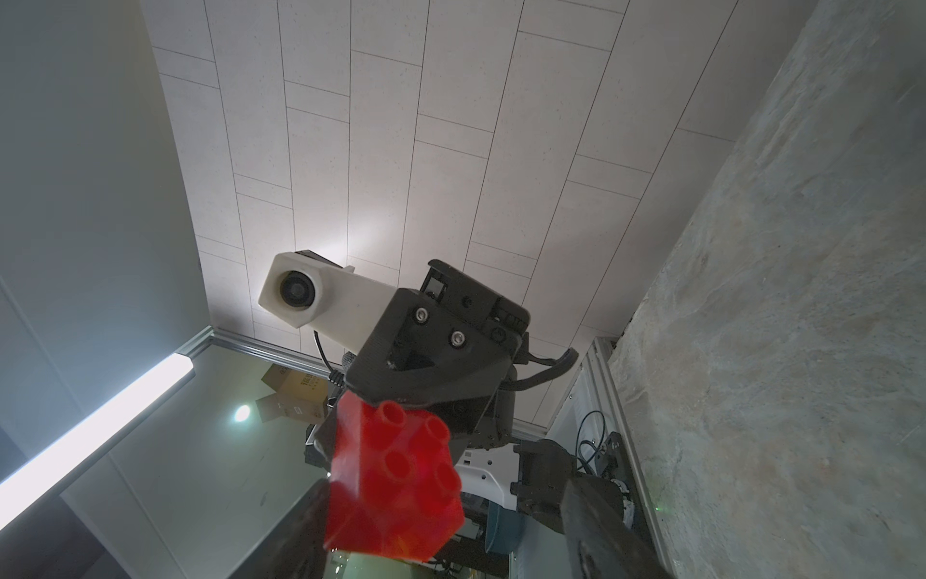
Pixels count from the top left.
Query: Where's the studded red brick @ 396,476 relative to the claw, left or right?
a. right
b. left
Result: b
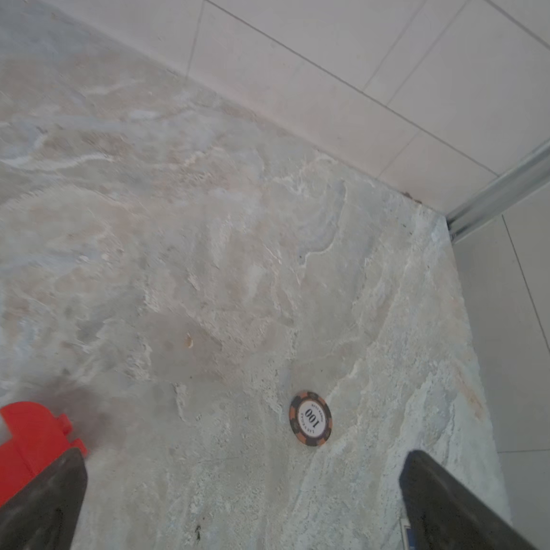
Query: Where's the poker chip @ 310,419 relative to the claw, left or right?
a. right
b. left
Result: a
